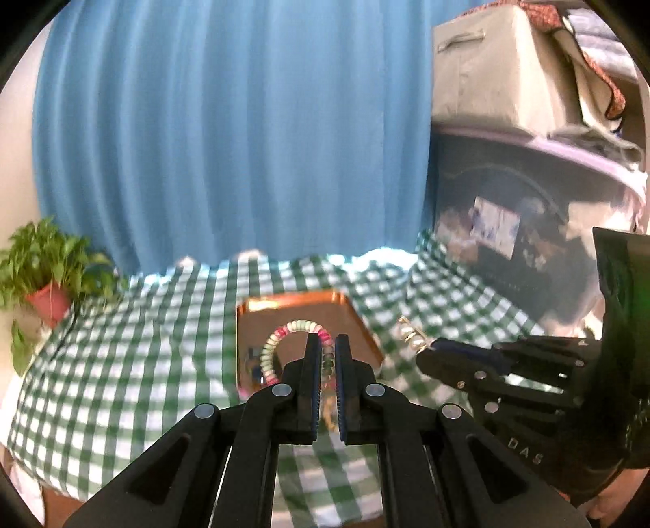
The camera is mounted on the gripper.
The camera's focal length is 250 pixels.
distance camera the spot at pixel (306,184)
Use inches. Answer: roughly 24.0 in
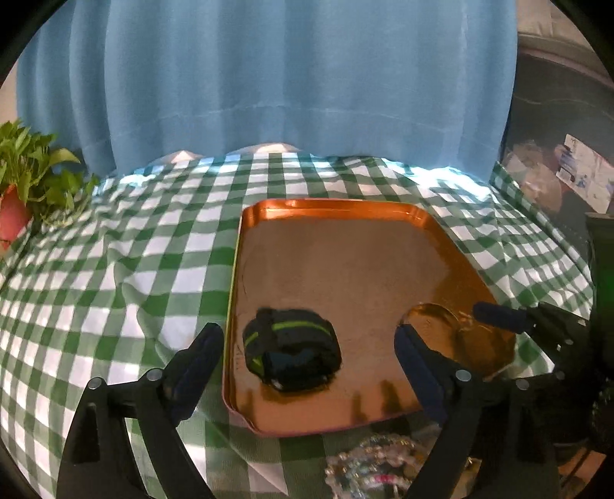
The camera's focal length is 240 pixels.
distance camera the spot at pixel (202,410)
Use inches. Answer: roughly 4.8 in
